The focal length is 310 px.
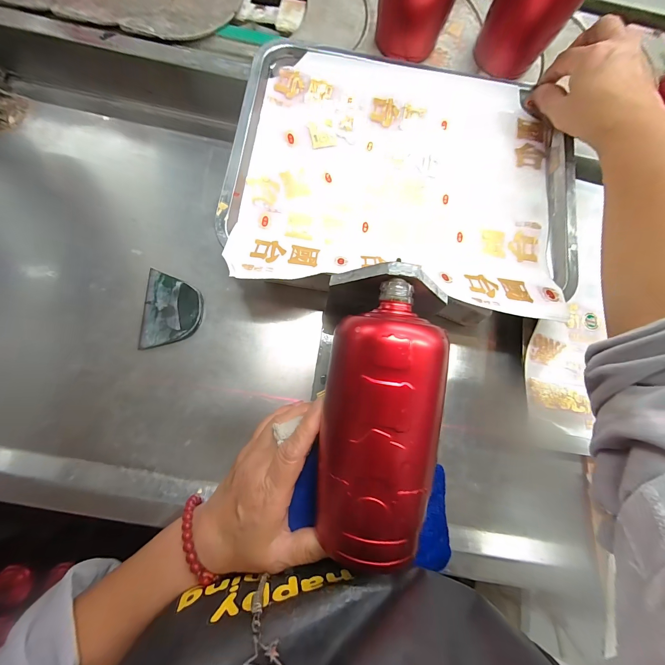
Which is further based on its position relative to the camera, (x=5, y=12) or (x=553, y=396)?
(x=5, y=12)

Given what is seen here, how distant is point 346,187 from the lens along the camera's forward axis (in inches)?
12.50

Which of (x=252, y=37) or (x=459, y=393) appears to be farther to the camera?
(x=252, y=37)

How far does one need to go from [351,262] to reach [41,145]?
0.429m

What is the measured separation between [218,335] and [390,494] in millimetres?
228

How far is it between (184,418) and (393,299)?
236mm

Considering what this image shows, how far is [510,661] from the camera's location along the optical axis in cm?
15.6

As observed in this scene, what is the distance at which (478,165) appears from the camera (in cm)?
33.4

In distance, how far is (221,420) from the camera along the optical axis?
0.312 m

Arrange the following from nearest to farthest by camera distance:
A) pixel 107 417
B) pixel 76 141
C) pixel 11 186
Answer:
pixel 107 417
pixel 11 186
pixel 76 141

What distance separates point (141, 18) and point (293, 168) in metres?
0.271

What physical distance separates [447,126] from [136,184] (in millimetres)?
484

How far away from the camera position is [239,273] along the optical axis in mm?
259

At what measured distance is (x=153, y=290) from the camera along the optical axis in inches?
12.86

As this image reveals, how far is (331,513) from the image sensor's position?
0.690 ft

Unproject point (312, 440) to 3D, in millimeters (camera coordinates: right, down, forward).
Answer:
(-15, 80, 229)

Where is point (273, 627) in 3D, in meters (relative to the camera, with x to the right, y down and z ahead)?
(-0.035, 0.174, 0.182)

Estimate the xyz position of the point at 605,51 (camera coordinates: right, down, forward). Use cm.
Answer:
(23.6, -24.3, 26.7)

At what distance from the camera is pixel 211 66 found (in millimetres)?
342

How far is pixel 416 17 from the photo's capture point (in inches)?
13.46

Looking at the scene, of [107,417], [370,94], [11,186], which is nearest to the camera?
[107,417]

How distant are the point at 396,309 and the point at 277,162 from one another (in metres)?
0.208
